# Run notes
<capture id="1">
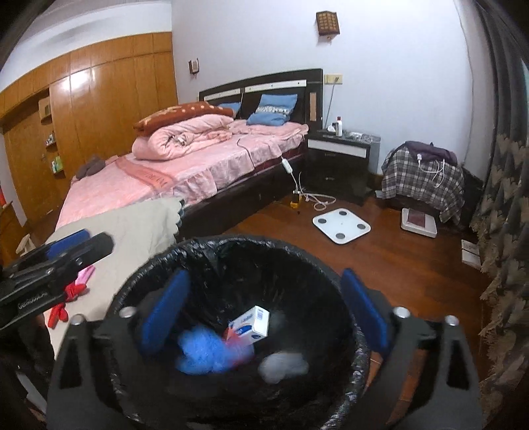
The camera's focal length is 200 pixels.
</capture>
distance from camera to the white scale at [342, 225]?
Roughly 46.0in from the viewpoint.
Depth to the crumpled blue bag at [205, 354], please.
Roughly 10.3in from the viewpoint.
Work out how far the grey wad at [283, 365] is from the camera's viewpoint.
10.3in from the camera.
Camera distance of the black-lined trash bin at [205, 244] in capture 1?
Its depth is about 12.5in.
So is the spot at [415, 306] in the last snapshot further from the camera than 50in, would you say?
No.
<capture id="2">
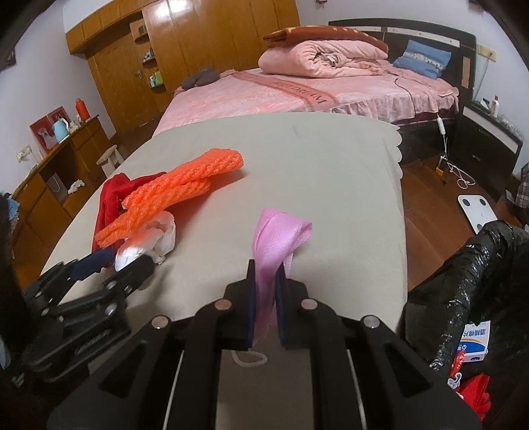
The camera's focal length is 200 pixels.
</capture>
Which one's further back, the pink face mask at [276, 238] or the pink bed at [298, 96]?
The pink bed is the more distant one.
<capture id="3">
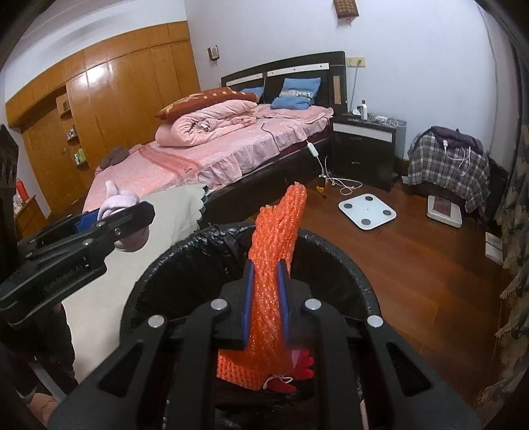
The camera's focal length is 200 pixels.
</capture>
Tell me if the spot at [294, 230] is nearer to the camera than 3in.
No.
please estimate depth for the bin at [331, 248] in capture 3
It's about 11.1in away.
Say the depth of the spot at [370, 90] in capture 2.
I'd estimate 26.9in.
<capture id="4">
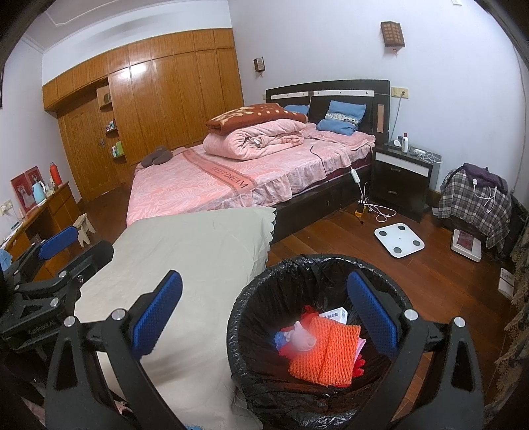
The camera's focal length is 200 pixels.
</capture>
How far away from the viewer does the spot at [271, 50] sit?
Somewhere near 84.5in.
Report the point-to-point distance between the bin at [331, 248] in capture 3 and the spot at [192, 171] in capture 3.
Around 33.2in.
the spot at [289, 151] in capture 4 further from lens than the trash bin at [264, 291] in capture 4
Yes.
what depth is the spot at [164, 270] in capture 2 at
Somewhere near 7.0in.
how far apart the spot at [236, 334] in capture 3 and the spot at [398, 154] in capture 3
Somewhere around 61.5in.
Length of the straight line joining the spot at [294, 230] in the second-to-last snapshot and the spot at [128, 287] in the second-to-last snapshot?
About 13.2in apart.
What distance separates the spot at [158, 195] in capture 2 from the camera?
It's roughly 6.7in from the lens.
